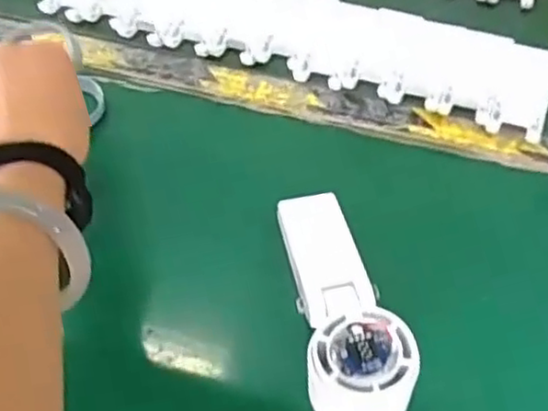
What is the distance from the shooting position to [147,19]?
0.584 m

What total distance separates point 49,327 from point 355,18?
408 millimetres

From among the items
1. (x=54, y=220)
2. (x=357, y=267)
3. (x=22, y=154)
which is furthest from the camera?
(x=357, y=267)

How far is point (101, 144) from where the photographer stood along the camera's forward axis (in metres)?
0.521

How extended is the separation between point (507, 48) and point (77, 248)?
40.0 centimetres

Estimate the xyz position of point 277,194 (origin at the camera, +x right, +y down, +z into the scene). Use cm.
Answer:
(0.3, -0.8, 55.9)

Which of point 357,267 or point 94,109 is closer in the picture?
point 357,267

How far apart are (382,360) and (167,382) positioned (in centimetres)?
18.5

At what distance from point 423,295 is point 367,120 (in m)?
0.159

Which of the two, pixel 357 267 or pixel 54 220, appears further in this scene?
pixel 357 267

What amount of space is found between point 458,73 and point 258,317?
25.0 cm

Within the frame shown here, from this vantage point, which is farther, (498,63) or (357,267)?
(498,63)

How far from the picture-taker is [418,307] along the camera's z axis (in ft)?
1.844

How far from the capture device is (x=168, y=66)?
56.3 centimetres

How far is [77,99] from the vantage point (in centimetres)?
38.9

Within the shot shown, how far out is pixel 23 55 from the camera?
1.224ft

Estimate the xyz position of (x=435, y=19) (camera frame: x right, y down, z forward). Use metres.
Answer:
(0.142, -0.162, 0.592)

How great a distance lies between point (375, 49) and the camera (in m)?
0.550

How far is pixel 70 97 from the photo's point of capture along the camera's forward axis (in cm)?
38.0

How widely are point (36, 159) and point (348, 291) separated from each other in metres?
0.186

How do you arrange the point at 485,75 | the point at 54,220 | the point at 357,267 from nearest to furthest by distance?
1. the point at 54,220
2. the point at 357,267
3. the point at 485,75

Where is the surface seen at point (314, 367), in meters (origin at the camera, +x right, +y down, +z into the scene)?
(0.021, 0.085, 0.341)

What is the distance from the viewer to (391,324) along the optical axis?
0.354 m
